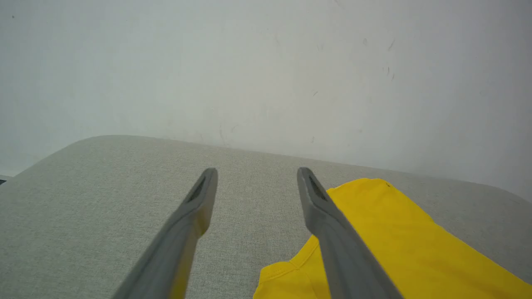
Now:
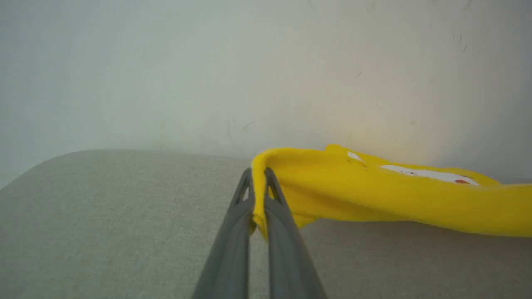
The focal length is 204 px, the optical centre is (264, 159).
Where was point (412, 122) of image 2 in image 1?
[358, 128]
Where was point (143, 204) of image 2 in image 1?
[153, 163]
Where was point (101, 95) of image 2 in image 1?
[121, 97]
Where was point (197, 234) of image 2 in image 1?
[188, 178]
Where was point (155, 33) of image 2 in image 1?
[167, 54]
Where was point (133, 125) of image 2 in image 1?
[142, 122]
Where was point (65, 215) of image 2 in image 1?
[101, 166]
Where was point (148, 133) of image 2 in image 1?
[154, 128]
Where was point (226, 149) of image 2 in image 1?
[215, 144]
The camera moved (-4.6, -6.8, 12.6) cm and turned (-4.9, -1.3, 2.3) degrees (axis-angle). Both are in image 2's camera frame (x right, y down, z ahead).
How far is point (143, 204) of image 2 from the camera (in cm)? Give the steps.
In image 1: (153, 163)
Lens distortion: small
With the camera's turn undone = (153, 163) rotated by (4.9, 1.3, -2.3) degrees = (159, 150)
Parallax in y = 150 - 204 = -54 px
Pixels from centre = 150 - 159 = -9 px
Depth = (focal length * move down - pixels from centre * move ahead) / parallax = (204 * (-6.8) - (-9) * 12.6) / (-54) = (-1387.2 - (-113.4)) / (-54) = -1273.8 / (-54) = 23.6 cm
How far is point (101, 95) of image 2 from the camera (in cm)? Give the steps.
In image 1: (121, 97)
Lens distortion: small
With the camera's turn undone = (121, 97) rotated by (4.9, 1.3, -2.3) degrees = (121, 84)
Parallax in x = 121 - 101 = 20 px
Pixels from centre = 121 - 264 = -143 px
Depth = (focal length * move right - pixels from centre * move ahead) / parallax = (204 * (-4.6) - (-143) * 12.6) / 20 = (-938.4 - (-1801.8)) / 20 = 863.4 / 20 = 43.2 cm
